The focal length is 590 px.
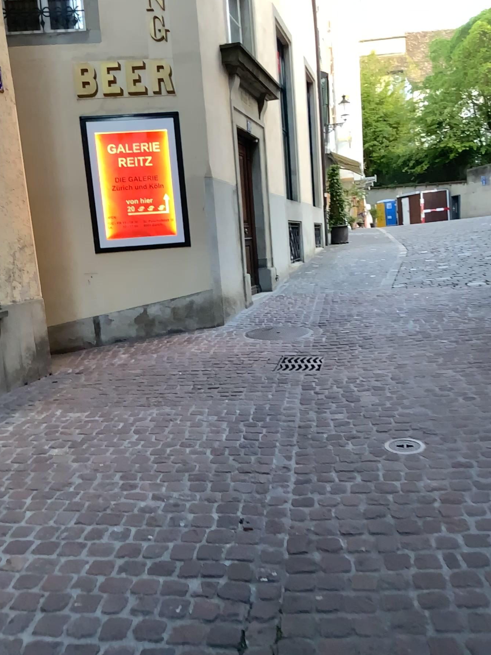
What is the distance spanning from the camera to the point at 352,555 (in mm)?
2156

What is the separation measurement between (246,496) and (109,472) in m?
0.74

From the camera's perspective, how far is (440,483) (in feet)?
8.58

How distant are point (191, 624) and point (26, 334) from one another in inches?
137

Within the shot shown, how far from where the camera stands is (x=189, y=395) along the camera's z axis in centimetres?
424

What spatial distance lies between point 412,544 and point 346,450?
0.92 meters

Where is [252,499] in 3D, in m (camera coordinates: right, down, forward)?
(0.03, 0.77, 2.63)

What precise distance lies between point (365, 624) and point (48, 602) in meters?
1.03

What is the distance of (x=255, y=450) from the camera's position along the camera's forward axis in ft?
10.4

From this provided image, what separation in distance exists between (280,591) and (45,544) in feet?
3.10

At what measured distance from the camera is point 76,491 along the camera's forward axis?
2727 mm

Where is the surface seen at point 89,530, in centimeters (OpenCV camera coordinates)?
(-63, 82, 239)

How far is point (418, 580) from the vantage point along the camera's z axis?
77.9 inches

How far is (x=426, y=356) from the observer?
458 centimetres

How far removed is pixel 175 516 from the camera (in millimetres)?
2491

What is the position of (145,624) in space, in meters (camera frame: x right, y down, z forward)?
(-0.31, 0.93, 1.86)

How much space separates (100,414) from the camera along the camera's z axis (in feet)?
12.6

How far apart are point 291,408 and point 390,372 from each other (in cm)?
94
